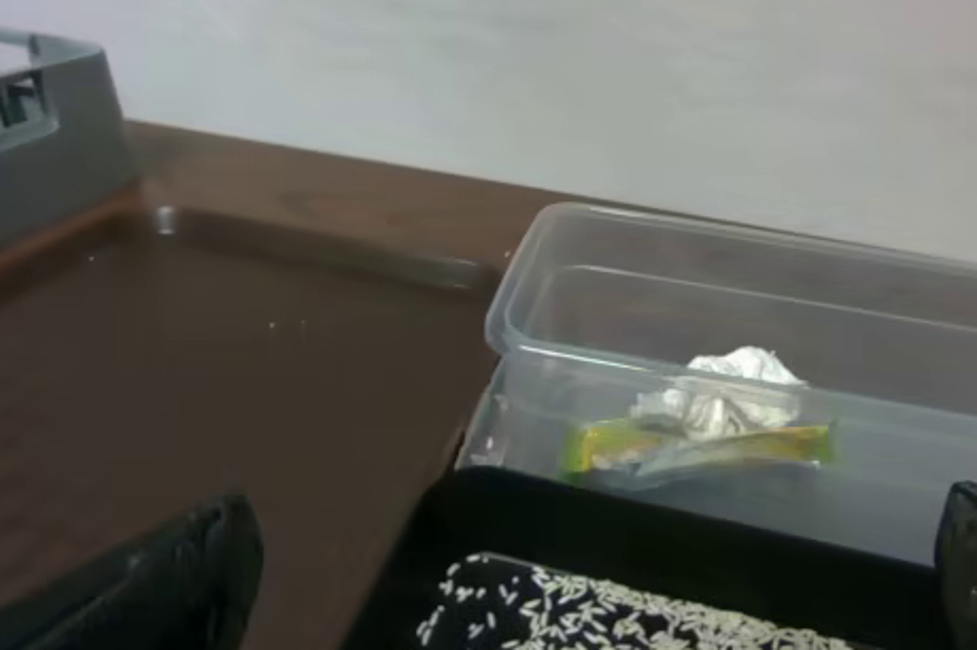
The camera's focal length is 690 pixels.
Operator: Could you tell me how far to the left or right the brown tray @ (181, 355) is from the fingers (centimeters)? Roughly is fine. Answer in a sentence.
Robot: The arm's lateral step to align the jaws with the brown tray is 22cm left.
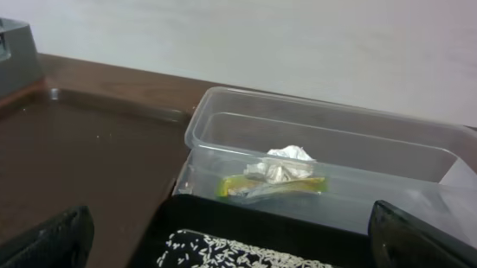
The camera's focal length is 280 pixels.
Operator: Could you tell me how far to the left or right the large dark brown serving tray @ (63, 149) is from the fingers (centimeters)? Roughly is fine. Answer in a sentence.
Robot: The arm's lateral step to align the jaws with the large dark brown serving tray is 22cm left.
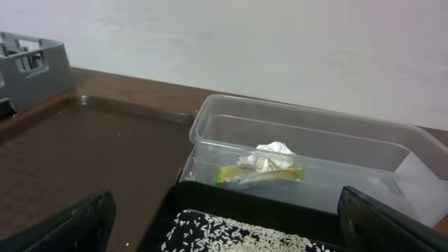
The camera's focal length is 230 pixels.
Operator: Could you tell me how far to the left or right the brown tray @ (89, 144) is from the fingers (centimeters)? Roughly is fine. Answer in a sentence.
Robot: The arm's lateral step to align the jaws with the brown tray is 22cm left.
